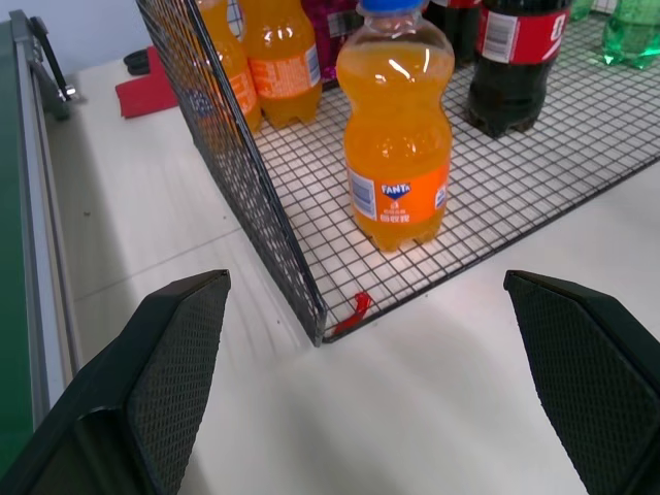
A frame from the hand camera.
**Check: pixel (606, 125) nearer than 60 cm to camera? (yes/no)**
yes

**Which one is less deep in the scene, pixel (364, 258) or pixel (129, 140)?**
pixel (364, 258)

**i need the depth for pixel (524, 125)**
34.3 cm

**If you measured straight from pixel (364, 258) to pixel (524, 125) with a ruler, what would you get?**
19.2 cm

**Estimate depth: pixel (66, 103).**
45.6 cm

